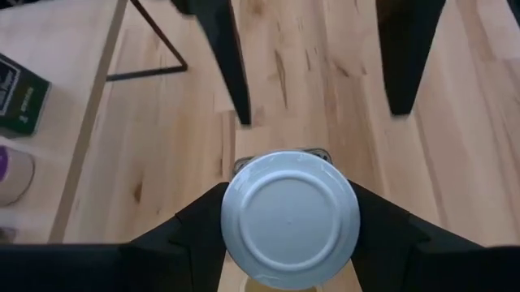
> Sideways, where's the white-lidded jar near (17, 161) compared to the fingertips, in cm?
left 20 centimeters
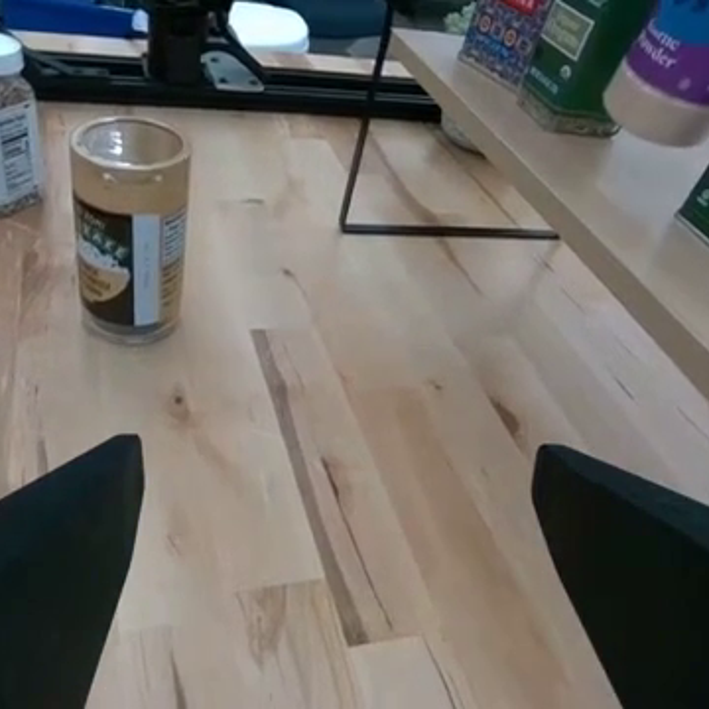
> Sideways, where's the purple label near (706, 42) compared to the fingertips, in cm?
right 15 centimeters
